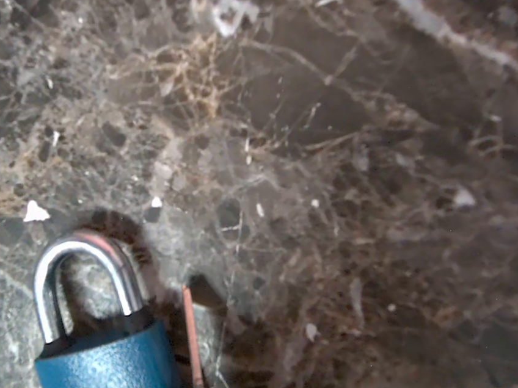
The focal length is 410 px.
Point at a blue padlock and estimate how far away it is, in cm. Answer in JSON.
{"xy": [106, 375], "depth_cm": 10.1}
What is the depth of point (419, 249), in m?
0.094
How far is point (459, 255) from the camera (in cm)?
9.2
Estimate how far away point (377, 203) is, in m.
0.095
